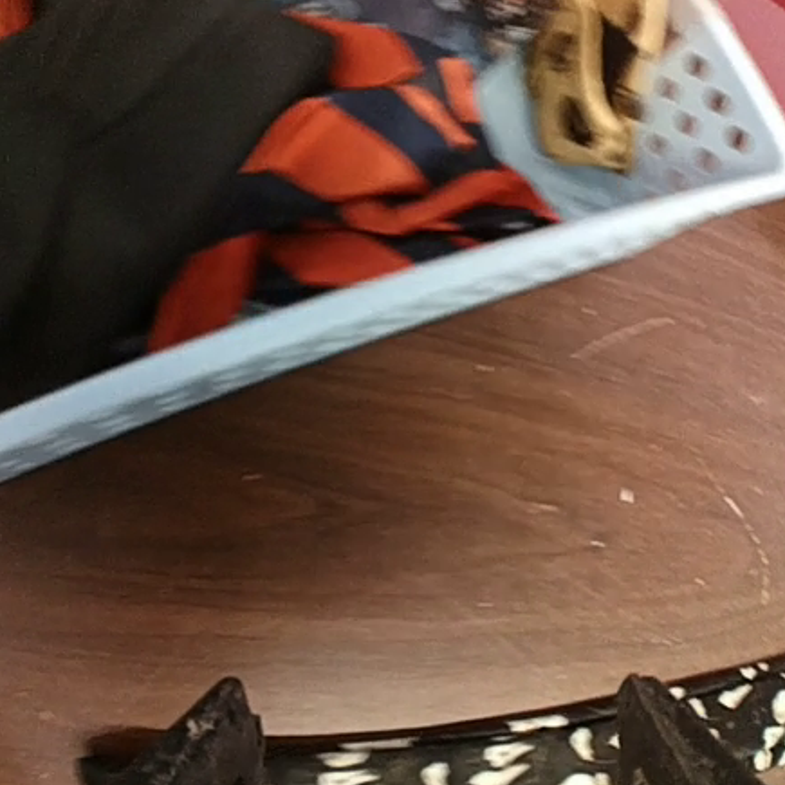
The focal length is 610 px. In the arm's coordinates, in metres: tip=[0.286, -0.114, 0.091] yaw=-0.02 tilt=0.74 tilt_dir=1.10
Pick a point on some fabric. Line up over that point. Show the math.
Fabric: at (376, 179)
Going straight down, the gripper lands at: (337, 634)
Offset right in the picture: about -0.001 m
Offset up in the picture: about 0.126 m
Picture right, in the arm's axes = (cos(yaw), sin(yaw)) = (cos(-0.02), sin(-0.02)) = (1.000, -0.020)
Picture up, in the arm's axes = (-sin(yaw), cos(yaw)) = (0.020, 1.000)
Move = offset right * picture right + offset up * picture up = -0.001 * (1.000, -0.020) + 0.126 * (0.020, 1.000) = (0.002, 0.126) m
Goal = tip + move = (0.286, -0.114) + (0.002, 0.126) = (0.288, 0.012) m
Distance to move = sqrt(0.002^2 + 0.126^2) = 0.126 m
Lined up already (within 0.02 m)? 0.126 >= 0.02, so no
